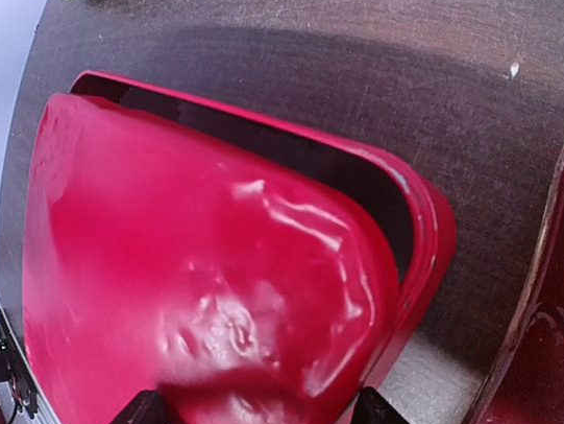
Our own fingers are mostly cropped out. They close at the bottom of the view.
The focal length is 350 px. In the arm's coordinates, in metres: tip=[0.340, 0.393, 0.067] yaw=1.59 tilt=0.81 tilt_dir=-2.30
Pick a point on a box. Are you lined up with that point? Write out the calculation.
Box: pixel (424, 231)
Spot straight below the gripper: (256, 407)
Error right in the image ≈ 0.045 m
Error up in the image ≈ 0.048 m
Image right, in the arm's axes = (cos(yaw), sin(yaw)) = (cos(1.59), sin(1.59)) = (-0.019, 1.000)
Image up, in the arm's axes = (-sin(yaw), cos(yaw)) = (-1.000, -0.019)
Move = error right * image right + error up * image up = 0.045 * (-0.019, 1.000) + 0.048 * (-1.000, -0.019) = (-0.049, 0.044) m
Target = tip + move = (0.340, 0.393) + (-0.049, 0.044) = (0.291, 0.437) m
Length of the move = sqrt((-0.049)^2 + 0.044^2) = 0.066 m
Lined up (within 0.02 m)? 0.066 >= 0.02, so no
